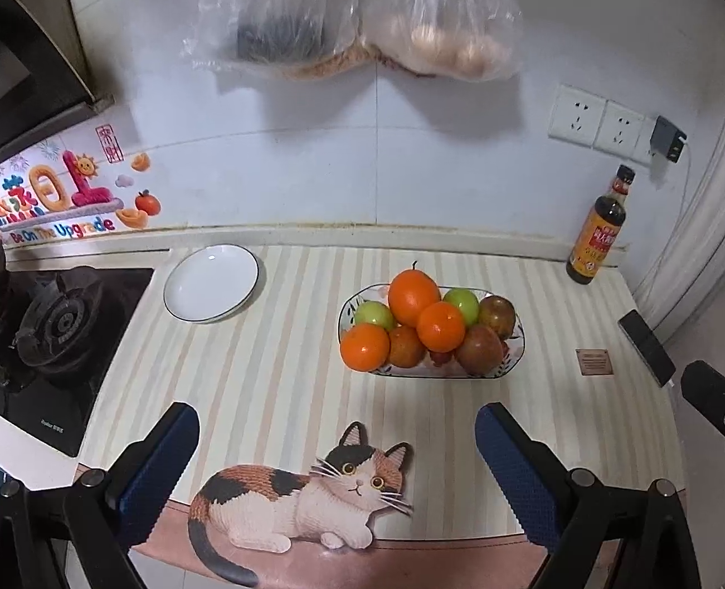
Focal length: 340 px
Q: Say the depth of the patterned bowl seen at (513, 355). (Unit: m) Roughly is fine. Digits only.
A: 0.46
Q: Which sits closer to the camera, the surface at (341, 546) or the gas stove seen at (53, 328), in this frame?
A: surface at (341, 546)
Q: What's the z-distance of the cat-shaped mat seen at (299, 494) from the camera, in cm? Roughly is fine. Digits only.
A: 36
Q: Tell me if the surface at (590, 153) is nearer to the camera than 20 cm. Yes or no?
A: no
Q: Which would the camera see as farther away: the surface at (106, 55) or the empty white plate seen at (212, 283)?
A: empty white plate seen at (212, 283)
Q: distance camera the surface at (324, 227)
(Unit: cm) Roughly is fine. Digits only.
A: 60
